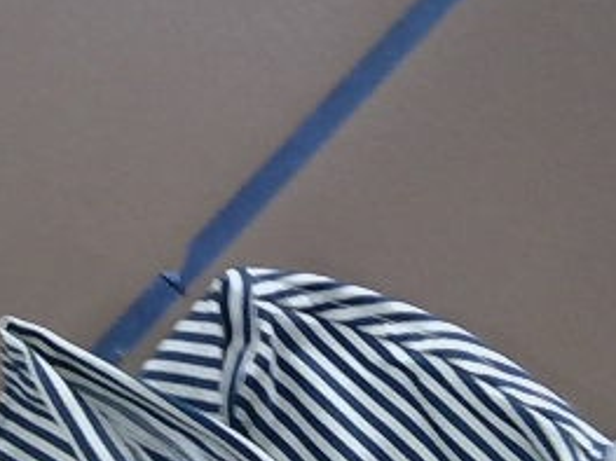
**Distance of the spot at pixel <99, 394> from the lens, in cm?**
The camera is 31.4 centimetres from the spot at pixel <99, 394>.

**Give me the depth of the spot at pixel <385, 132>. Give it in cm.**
33.4 centimetres, roughly.

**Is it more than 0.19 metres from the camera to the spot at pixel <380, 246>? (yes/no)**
yes

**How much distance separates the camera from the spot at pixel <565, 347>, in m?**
Around 0.311 metres.

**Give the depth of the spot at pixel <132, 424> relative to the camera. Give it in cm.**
The depth is 31.1 centimetres.

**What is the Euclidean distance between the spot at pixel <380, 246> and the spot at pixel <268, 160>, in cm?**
4.5 centimetres or so.

